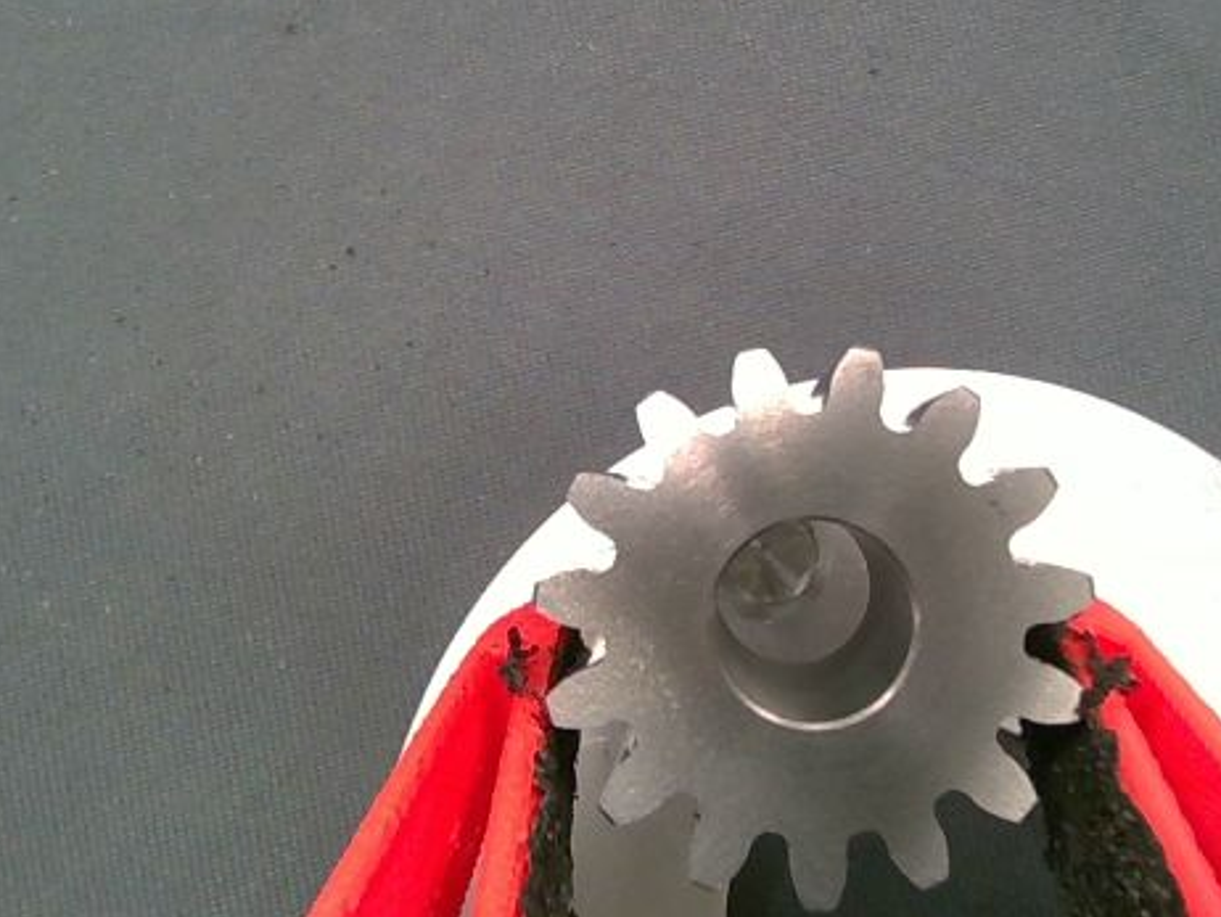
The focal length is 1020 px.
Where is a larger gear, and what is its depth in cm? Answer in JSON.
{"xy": [812, 609], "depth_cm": 8.2}
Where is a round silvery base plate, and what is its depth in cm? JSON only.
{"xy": [1182, 543], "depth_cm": 13.2}
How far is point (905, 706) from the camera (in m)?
0.074
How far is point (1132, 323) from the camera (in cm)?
14.0
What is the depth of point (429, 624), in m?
0.133
